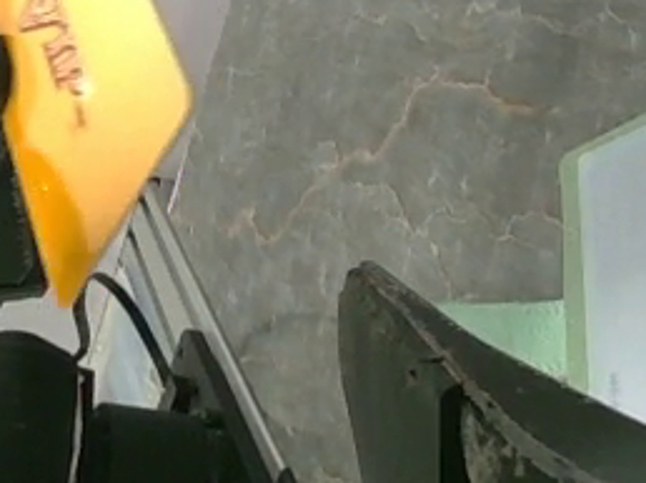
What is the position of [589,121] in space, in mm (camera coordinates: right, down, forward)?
(76, -35, 296)

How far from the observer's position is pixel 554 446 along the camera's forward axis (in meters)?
0.085

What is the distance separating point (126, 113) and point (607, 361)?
164 millimetres

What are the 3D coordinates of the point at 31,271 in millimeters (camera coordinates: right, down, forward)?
(-70, 7, 230)

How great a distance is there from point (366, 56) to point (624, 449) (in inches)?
14.24

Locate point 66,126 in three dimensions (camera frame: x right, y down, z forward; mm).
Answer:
(-40, -18, 150)

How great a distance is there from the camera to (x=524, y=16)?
33.2cm

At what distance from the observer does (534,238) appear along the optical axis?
30.9 cm

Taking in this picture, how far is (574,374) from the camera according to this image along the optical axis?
27.6 centimetres

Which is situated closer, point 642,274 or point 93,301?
point 642,274

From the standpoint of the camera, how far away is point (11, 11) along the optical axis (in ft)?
0.550

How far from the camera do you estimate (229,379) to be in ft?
1.651

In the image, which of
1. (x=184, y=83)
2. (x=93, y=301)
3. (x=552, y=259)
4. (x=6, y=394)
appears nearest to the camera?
(x=184, y=83)

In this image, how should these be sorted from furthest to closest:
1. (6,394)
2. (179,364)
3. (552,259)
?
1. (179,364)
2. (6,394)
3. (552,259)

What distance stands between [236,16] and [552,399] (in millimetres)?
542

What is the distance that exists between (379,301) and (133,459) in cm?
33.7

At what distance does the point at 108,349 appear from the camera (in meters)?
0.730

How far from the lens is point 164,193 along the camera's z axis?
2.268 ft

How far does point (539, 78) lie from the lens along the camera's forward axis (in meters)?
0.319

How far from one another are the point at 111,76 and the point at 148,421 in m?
0.339

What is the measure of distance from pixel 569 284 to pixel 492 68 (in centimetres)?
9.2

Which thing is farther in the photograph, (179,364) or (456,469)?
(179,364)

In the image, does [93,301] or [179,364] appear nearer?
[179,364]
